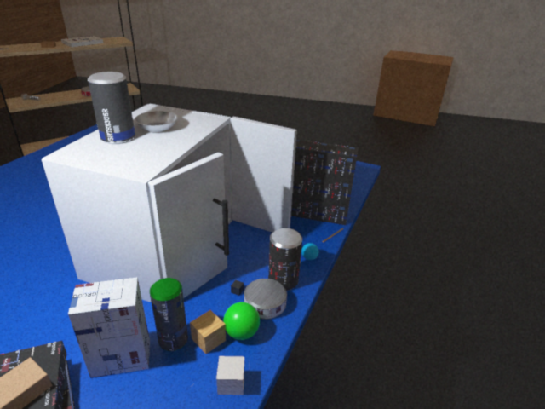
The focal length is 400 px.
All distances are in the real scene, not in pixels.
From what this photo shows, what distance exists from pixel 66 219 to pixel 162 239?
21.1 centimetres

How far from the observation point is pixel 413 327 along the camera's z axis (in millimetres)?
1655

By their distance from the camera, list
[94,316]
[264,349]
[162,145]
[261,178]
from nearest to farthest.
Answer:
1. [94,316]
2. [264,349]
3. [162,145]
4. [261,178]

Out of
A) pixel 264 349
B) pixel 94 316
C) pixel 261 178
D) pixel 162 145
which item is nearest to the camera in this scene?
pixel 94 316

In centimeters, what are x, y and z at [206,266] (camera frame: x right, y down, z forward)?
(-13.8, 13.0, 84.4)

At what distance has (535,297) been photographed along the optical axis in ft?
5.99

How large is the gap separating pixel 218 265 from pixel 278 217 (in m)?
0.20

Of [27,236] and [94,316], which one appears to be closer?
[94,316]

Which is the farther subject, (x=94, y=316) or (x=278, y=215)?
(x=278, y=215)

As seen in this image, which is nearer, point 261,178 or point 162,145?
point 162,145

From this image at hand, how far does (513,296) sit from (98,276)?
70.29 inches

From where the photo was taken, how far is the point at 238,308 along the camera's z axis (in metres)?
0.72

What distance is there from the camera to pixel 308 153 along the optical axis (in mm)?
983

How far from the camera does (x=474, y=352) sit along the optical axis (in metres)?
1.56

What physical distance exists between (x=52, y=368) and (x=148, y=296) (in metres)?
0.23

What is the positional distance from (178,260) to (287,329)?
0.25 metres

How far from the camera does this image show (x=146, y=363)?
0.68 meters

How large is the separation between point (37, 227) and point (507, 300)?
6.105 feet

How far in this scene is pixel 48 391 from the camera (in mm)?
579

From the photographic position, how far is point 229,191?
101.3 cm

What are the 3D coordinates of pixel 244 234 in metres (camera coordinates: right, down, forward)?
(-0.070, 0.076, 1.016)

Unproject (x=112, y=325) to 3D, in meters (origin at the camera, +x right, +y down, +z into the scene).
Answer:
(-0.245, 0.186, 0.618)

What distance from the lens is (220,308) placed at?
2.655ft
